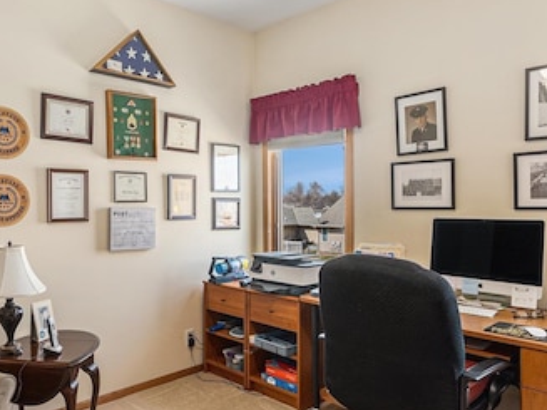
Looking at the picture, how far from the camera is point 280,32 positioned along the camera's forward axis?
12.3 ft

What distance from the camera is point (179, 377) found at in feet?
10.6

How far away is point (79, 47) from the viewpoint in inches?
105

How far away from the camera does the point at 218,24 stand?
11.8ft

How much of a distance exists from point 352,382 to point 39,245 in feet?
6.16

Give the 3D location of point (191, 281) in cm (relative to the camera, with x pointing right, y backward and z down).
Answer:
(-65, -334, 60)

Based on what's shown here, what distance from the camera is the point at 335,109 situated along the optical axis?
10.9 feet

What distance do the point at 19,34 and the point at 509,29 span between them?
2.78 m

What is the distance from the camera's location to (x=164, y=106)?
10.4 feet

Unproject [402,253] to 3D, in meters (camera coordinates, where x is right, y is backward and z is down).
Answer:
(0.80, -3.06, 0.32)

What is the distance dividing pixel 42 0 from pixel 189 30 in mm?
1142

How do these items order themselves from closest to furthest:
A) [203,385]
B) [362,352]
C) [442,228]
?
[362,352]
[442,228]
[203,385]

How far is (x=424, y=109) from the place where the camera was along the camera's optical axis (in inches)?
118

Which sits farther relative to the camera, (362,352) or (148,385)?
(148,385)

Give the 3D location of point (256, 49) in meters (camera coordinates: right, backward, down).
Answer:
(-0.18, -3.92, -1.36)

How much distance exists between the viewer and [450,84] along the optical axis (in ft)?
9.59

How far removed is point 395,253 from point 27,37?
2649mm

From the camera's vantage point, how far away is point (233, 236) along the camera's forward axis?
146 inches

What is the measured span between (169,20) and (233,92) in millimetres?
785

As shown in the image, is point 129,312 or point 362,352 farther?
point 129,312

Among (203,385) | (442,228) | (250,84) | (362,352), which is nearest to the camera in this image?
(362,352)

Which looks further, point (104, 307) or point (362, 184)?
point (362, 184)

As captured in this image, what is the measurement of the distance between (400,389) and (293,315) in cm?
110
